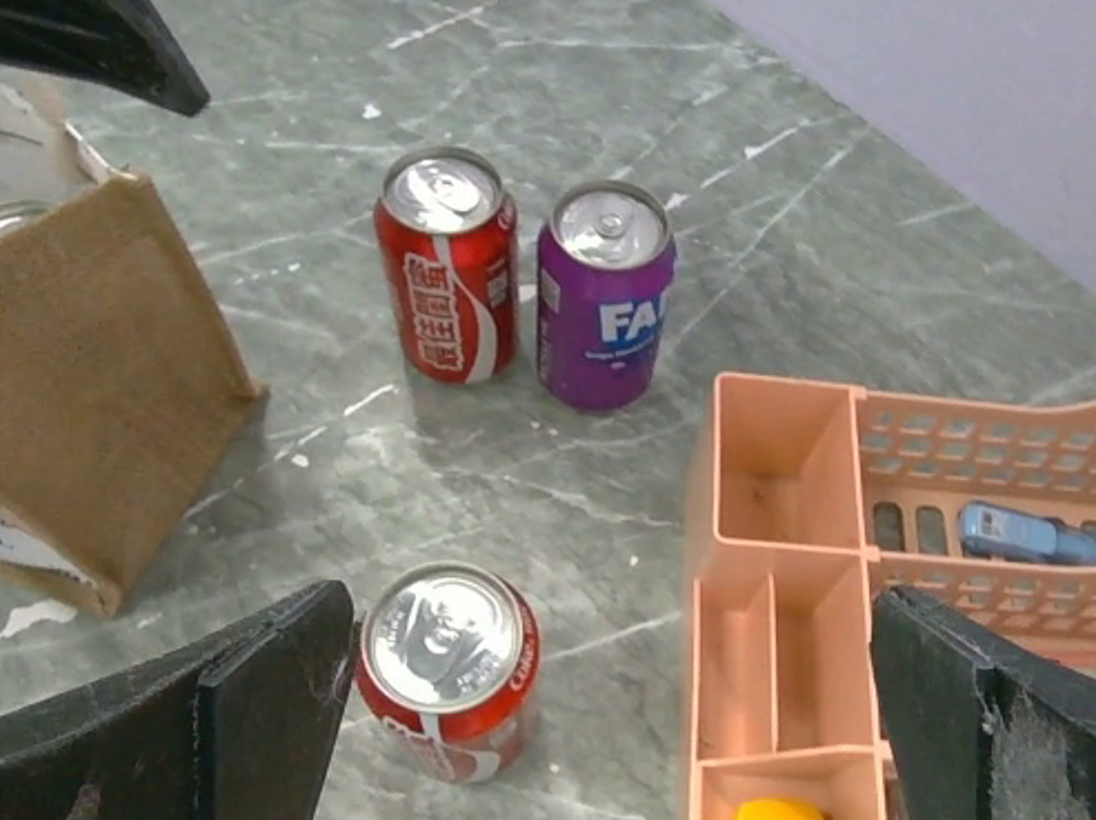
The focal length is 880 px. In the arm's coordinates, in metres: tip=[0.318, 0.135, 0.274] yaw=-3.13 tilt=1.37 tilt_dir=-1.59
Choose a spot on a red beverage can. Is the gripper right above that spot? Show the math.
Red beverage can: pixel (447, 656)
Where the gripper would land: (571, 810)
Error right in the picture ≈ -0.047 m
Error up in the picture ≈ 0.034 m
Picture right, in the arm's axes = (cos(yaw), sin(yaw)) = (cos(-3.13), sin(-3.13)) = (-1.000, -0.012)
Picture up, in the arm's axes = (-sin(yaw), cos(yaw)) = (0.012, -1.000)
Move = error right · picture right + error up · picture up = -0.047 · (-1.000, -0.012) + 0.034 · (0.012, -1.000) = (0.047, -0.033) m
Target = tip + move = (0.318, 0.135) + (0.047, -0.033) = (0.365, 0.102) m
Length of the move = √(0.047² + (-0.033)²) = 0.057 m
Lined up (within 0.02 m)? 0.057 ≥ 0.02, so no
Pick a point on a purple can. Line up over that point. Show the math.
Purple can: pixel (608, 238)
Where the gripper would land: (571, 810)
Error right in the picture ≈ 0.004 m
Error up in the picture ≈ 0.227 m
Picture right, in the arm's axes = (cos(yaw), sin(yaw)) = (cos(-3.13), sin(-3.13)) = (-1.000, -0.012)
Picture up, in the arm's axes = (-sin(yaw), cos(yaw)) = (0.012, -1.000)
Move = error right · picture right + error up · picture up = 0.004 · (-1.000, -0.012) + 0.227 · (0.012, -1.000) = (-0.001, -0.227) m
Target = tip + move = (0.318, 0.135) + (-0.001, -0.227) = (0.317, -0.092) m
Length of the move = √((-0.001)² + (-0.227)²) = 0.227 m
Lined up before the move (within 0.02 m)? 0.227 ≥ 0.02, so no
